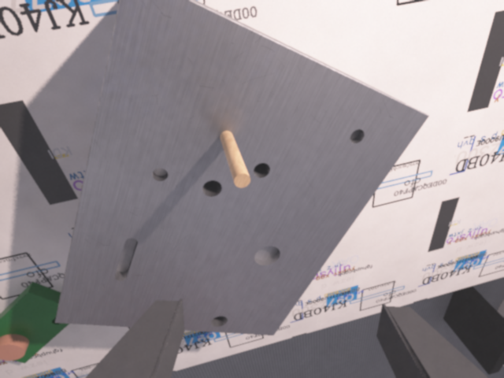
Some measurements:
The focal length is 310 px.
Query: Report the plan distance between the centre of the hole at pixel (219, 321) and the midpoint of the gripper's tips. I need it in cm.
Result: around 11.9 cm
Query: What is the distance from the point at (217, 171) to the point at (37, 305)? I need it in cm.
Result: around 22.6 cm
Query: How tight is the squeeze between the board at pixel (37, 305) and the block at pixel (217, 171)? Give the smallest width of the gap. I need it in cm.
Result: around 5.6 cm
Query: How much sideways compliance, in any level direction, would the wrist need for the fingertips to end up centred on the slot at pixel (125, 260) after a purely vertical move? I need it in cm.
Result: around 8.1 cm
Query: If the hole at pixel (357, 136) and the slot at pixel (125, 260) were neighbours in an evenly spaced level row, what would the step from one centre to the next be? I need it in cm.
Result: around 15.3 cm
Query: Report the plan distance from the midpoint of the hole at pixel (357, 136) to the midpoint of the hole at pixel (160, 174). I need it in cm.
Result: around 10.9 cm
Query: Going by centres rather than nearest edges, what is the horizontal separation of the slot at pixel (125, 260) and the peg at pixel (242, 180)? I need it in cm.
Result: around 9.8 cm
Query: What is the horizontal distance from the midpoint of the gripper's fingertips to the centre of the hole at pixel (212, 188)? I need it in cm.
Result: around 1.6 cm
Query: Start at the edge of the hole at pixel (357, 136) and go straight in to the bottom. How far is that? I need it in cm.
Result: around 0.6 cm
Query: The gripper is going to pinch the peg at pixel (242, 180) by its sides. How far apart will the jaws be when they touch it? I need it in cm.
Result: around 0.7 cm
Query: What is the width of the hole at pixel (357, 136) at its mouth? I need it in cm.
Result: around 0.8 cm
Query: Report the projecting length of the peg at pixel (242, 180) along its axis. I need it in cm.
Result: around 4.3 cm
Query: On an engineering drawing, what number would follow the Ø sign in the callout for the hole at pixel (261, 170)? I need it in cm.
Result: around 0.9 cm
